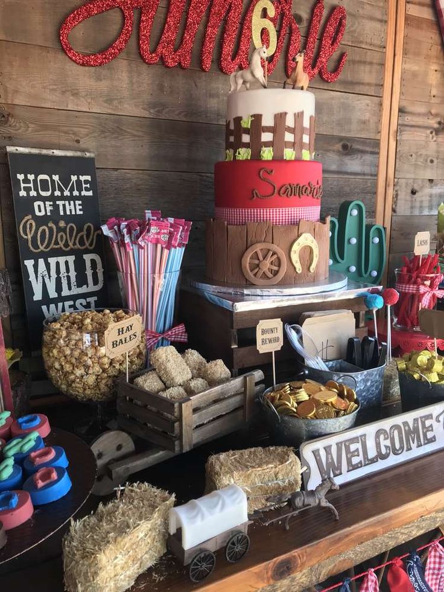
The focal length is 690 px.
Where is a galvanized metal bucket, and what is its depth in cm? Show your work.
Position in the image: (301, 426)
Opposite edges: (266, 420), (350, 427)
Size in the image = sqrt((350 - 266)^2 + (427 - 420)^2) = 84 px
Actual size: about 13.3 cm
Depth = focal length * actual size / size in the image = 690 * 13.3 / 84 = 109.2 cm
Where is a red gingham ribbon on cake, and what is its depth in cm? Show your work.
Position in the image: (268, 214)
Opposite edges: (216, 215), (320, 213)
Size in the image = sqrt((320 - 216)^2 + (215 - 213)^2) = 104 px
Actual size: about 19.5 cm
Depth = focal length * actual size / size in the image = 690 * 19.5 / 104 = 129.4 cm
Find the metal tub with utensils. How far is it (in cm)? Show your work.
Position in the image: (348, 369)
Opposite edges: (285, 329), (382, 391)
Size in the image = sqrt((382 - 285)^2 + (391 - 329)^2) = 115 px
Actual size: about 20.4 cm
Depth = focal length * actual size / size in the image = 690 * 20.4 / 115 = 122.4 cm
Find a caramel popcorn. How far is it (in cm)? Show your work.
Position in the image: (86, 355)
Opposite edges: (45, 327), (117, 375)
Size in the image = sqrt((117 - 45)^2 + (375 - 327)^2) = 87 px
Actual size: about 14.7 cm
Depth = focal length * actual size / size in the image = 690 * 14.7 / 87 = 116.6 cm
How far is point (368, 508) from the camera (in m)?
1.035
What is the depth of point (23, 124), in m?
1.332
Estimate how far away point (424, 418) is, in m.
1.153
